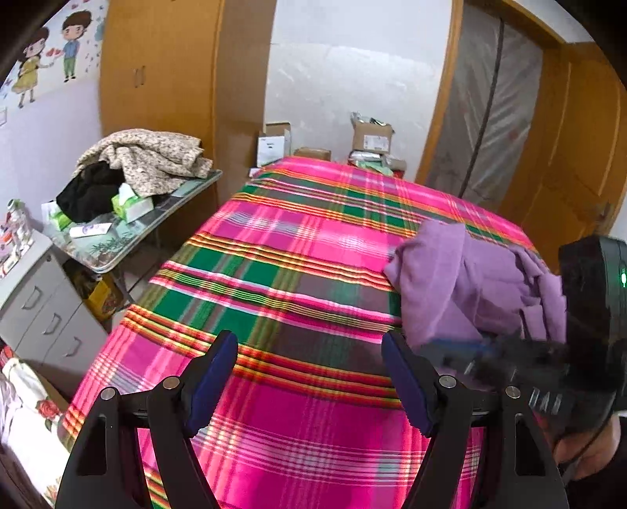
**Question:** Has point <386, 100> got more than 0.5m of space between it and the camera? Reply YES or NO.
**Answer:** YES.

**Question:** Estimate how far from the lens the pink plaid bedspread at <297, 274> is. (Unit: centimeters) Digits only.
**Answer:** 28.8

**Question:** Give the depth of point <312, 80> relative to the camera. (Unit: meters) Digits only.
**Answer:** 1.036

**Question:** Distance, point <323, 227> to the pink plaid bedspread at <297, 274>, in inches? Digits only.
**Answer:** 4.3

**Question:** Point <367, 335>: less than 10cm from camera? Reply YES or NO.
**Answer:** NO.

